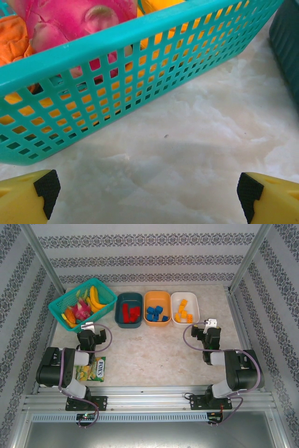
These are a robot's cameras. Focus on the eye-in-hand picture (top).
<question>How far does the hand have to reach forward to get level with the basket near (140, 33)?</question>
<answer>about 2.3 cm</answer>
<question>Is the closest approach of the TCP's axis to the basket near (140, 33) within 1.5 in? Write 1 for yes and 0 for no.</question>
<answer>0</answer>
